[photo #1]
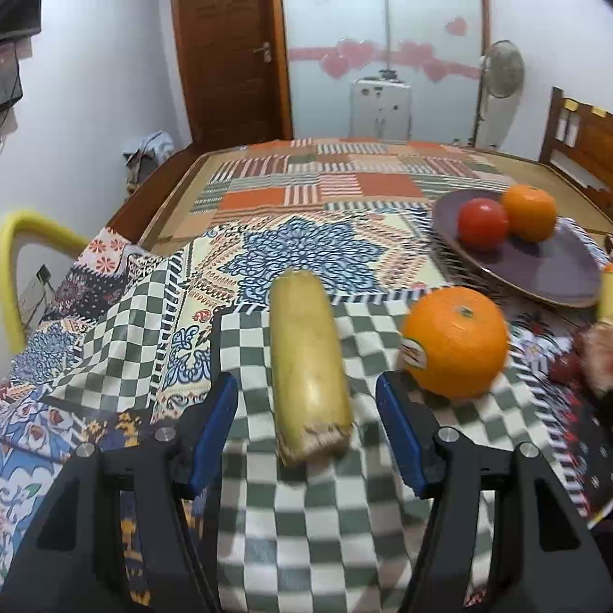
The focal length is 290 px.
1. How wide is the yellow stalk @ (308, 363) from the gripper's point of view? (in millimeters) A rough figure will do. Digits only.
36
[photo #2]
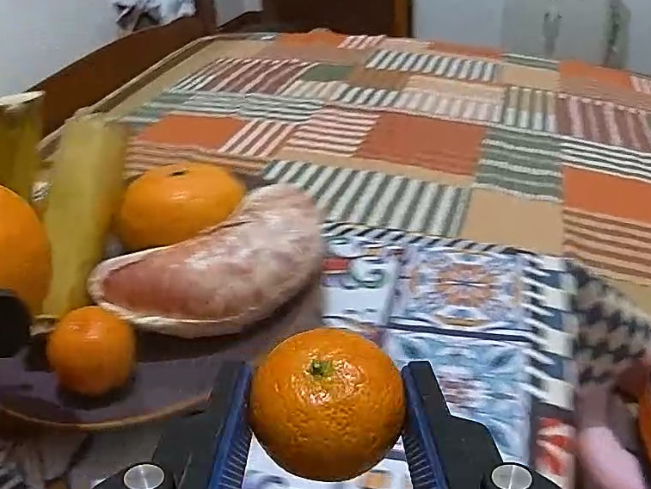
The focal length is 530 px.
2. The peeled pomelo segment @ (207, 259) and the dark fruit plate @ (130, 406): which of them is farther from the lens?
peeled pomelo segment
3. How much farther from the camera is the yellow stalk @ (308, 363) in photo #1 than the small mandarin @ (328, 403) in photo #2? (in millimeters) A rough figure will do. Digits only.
34
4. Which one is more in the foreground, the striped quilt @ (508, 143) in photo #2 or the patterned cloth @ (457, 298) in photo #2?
patterned cloth
